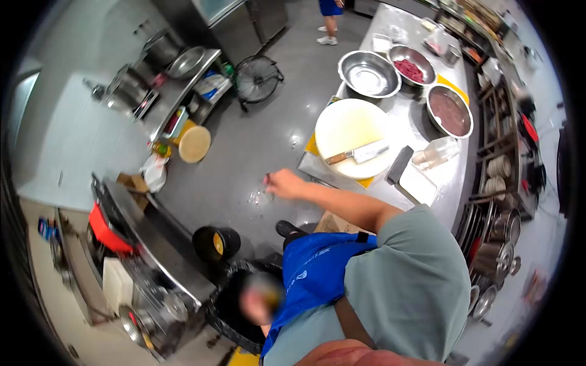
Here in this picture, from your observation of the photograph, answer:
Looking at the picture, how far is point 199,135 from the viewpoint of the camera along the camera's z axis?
5.038ft

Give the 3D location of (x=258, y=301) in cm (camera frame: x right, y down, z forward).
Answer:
(-9.5, 45.6, 53.5)

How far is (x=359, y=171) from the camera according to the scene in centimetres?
73.4

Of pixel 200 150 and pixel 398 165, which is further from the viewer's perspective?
pixel 200 150

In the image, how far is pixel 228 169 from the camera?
5.522 feet

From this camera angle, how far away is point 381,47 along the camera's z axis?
33.39 inches

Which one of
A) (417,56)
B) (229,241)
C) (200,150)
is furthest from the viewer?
(200,150)

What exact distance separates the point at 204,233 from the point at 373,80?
1691 millimetres

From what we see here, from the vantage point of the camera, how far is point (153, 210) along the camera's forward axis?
1.493 metres

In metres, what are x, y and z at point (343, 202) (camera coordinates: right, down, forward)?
(0.133, 0.071, 0.415)

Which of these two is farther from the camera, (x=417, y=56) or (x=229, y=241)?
(x=229, y=241)

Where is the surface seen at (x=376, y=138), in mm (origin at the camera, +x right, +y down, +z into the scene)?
(396, -143, 739)

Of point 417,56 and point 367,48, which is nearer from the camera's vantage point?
point 417,56

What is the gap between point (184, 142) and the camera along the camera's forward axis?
1.439 meters

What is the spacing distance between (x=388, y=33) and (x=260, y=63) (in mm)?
1149

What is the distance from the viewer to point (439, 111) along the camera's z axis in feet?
2.304

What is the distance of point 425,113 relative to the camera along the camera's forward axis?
2.541 feet

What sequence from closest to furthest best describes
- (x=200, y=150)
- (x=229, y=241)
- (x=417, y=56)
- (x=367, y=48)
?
(x=417, y=56) → (x=367, y=48) → (x=229, y=241) → (x=200, y=150)

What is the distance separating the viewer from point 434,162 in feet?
2.173

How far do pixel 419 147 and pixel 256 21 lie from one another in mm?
1976

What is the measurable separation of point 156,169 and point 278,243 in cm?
150.0

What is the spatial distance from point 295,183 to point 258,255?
4.090 ft

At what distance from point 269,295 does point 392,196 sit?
0.643 m
